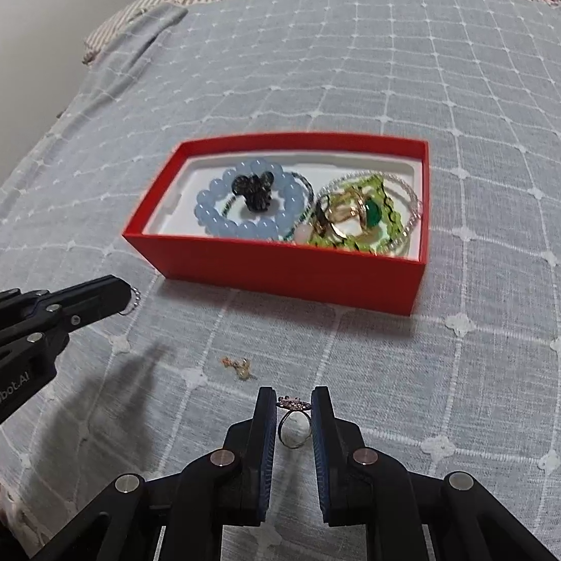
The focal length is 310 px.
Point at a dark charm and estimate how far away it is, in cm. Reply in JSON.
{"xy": [254, 188], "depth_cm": 17.4}
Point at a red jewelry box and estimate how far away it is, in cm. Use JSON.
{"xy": [359, 279], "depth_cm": 15.4}
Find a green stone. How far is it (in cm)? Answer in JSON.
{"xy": [373, 213], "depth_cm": 15.5}
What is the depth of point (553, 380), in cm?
13.4
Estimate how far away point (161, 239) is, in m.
0.170
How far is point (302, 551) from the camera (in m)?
0.126
